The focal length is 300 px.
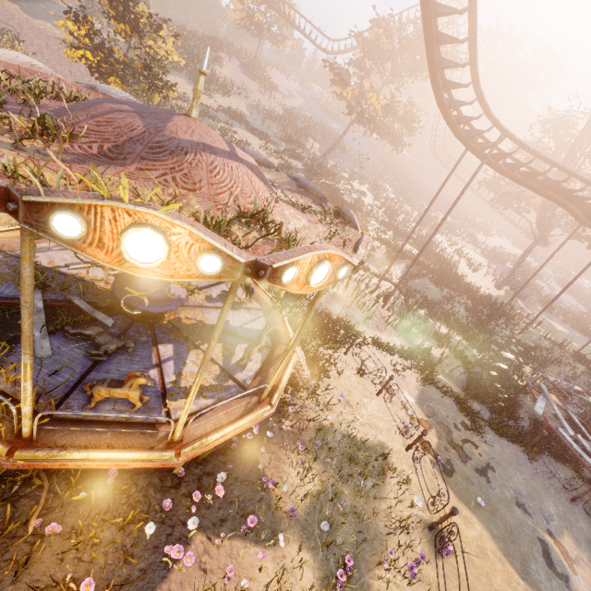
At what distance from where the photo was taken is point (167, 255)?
8.75 ft

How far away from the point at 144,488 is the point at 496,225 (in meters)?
76.2

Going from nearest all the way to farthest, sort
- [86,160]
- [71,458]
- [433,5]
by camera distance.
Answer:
[86,160] < [71,458] < [433,5]

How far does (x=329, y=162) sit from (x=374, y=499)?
3744cm

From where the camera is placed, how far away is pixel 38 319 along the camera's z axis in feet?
18.6

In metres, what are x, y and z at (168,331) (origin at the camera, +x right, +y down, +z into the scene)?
(-2.96, 0.83, 6.90)

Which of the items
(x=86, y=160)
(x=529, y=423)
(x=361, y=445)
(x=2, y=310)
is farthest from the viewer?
(x=529, y=423)

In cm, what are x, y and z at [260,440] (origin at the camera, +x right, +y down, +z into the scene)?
(-88, 366, 748)

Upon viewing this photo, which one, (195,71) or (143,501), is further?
(195,71)

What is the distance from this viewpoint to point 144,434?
4719 millimetres

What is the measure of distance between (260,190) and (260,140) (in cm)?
3044

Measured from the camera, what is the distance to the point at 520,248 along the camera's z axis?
54.9 metres

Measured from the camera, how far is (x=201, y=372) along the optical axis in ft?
13.2

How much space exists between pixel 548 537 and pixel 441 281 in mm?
18066

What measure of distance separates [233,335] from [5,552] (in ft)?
16.5

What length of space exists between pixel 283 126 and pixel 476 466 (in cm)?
3994

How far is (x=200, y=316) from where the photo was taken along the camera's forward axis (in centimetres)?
781

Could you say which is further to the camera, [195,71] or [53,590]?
[195,71]

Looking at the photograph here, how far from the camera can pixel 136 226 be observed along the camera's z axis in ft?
8.06

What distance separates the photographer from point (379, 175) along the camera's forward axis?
135 ft

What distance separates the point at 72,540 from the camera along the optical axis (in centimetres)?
387

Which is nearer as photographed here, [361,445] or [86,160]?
[86,160]

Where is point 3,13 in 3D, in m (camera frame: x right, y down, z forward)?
(-23.18, -22.38, 23.44)
